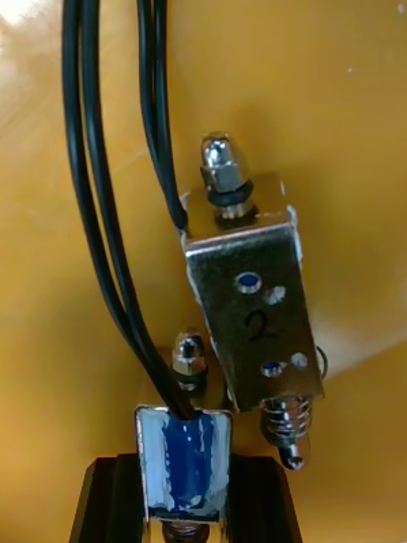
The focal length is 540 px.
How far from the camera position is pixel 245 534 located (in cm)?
8.6

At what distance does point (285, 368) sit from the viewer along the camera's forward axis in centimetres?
7.6

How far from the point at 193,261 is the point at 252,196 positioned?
0.038 ft

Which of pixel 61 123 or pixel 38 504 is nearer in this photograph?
pixel 61 123

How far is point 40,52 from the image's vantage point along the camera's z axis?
0.217 feet

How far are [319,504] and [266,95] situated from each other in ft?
0.284

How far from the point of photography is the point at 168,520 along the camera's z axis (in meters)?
0.095

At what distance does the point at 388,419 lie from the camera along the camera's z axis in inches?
3.95

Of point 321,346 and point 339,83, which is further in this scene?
point 321,346

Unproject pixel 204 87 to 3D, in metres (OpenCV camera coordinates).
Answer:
(0.000, -0.024, 0.068)

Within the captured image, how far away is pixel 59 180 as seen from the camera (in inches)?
3.02

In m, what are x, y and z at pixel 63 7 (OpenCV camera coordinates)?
(-0.017, -0.032, 0.062)

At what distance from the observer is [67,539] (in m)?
0.130

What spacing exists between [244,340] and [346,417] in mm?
39

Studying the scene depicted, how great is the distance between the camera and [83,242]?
0.271 feet

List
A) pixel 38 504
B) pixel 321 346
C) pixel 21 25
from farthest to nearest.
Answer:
pixel 38 504 > pixel 321 346 > pixel 21 25

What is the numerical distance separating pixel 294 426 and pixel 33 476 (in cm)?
6.3

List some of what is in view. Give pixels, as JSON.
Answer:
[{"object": "black cable", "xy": [93, 138]}]
